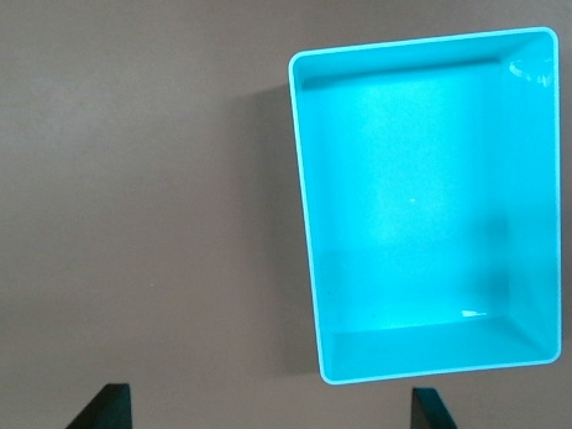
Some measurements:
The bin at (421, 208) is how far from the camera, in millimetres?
Around 533 mm.
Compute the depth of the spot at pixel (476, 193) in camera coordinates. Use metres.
Around 0.528 m.
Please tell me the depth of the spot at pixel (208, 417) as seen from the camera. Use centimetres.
Around 58.1 cm.
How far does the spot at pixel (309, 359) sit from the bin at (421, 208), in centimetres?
Around 22.0 cm.
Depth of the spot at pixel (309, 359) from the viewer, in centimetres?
Around 56.4 cm.
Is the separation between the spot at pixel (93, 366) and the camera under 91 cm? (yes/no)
Yes.
